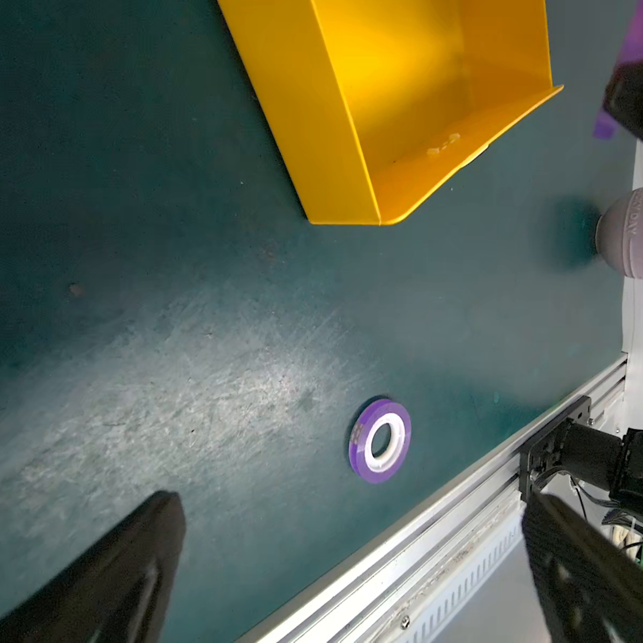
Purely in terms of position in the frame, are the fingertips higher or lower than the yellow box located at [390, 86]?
In the frame, the fingertips appear lower than the yellow box located at [390, 86].
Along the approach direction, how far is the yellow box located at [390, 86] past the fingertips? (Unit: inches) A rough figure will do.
The yellow box located at [390, 86] is 8 in ahead.
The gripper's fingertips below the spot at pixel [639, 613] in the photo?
No.
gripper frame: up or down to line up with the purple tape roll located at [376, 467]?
For pointing at the purple tape roll located at [376, 467], the required vertical shift in the gripper frame is down.
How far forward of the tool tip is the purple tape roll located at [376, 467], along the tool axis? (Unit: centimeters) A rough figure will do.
About 12 cm, forward only.
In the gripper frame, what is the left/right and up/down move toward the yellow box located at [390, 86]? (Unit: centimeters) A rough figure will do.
The alignment correction needed for the yellow box located at [390, 86] in the gripper's own frame is 2 cm to the right and 10 cm up.
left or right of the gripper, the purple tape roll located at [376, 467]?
I'm going with right.
